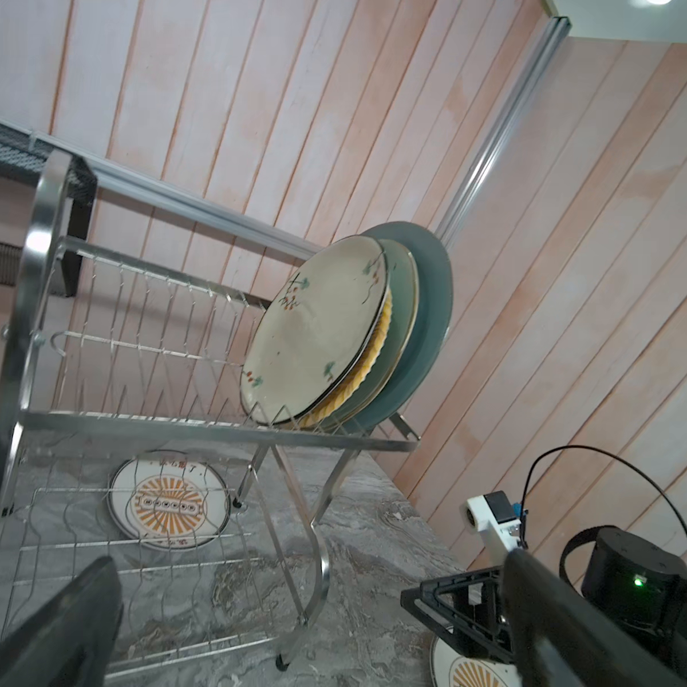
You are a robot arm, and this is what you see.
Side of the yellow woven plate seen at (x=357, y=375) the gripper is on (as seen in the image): left
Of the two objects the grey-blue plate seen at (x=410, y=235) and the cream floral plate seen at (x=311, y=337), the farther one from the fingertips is the grey-blue plate.
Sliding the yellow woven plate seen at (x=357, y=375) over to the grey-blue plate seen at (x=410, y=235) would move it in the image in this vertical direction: up.
